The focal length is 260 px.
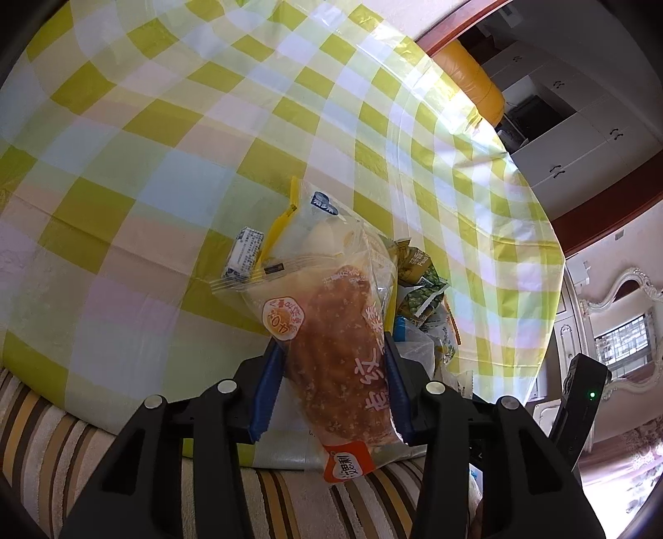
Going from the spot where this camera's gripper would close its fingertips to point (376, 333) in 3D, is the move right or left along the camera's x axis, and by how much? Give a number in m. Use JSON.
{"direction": "right", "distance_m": 0.019}

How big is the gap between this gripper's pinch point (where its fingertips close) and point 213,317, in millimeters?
69

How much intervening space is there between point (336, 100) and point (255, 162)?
0.219 m

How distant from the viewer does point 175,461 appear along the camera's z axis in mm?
50

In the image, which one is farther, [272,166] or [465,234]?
[465,234]

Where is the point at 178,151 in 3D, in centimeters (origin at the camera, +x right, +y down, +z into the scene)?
(-11.9, -9.6, 15.4)

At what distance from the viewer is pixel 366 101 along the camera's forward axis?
0.354 meters

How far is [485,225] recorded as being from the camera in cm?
44.2

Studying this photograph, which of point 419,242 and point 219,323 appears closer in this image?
point 219,323

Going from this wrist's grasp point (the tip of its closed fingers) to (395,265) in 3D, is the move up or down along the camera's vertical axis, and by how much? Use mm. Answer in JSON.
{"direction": "up", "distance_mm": 43}

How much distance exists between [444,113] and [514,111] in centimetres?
303.0

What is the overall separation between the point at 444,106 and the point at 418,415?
1.925 feet

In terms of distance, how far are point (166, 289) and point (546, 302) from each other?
0.572 m

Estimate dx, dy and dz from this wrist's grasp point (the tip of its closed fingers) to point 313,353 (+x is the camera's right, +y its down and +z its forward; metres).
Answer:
(-0.008, -0.002, -0.027)

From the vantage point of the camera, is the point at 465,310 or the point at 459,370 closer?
the point at 459,370

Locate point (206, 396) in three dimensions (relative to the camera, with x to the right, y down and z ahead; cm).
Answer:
(-4.0, 3.9, 6.9)

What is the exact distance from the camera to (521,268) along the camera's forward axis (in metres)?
0.409

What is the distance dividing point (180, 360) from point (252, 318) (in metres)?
0.052

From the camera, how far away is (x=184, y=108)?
6.64 inches

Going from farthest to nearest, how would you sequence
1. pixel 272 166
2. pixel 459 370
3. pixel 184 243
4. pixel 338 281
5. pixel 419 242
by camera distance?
pixel 419 242
pixel 459 370
pixel 272 166
pixel 184 243
pixel 338 281

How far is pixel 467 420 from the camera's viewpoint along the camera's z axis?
0.190ft

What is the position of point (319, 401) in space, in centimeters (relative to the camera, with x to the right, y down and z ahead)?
(-0.6, 5.4, 10.1)

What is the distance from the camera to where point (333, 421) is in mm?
98

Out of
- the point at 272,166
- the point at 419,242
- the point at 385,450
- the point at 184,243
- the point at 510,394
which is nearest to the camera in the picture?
the point at 184,243

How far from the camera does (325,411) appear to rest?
99 mm

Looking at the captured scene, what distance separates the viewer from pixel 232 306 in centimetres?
14.4

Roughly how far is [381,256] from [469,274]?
0.253 meters
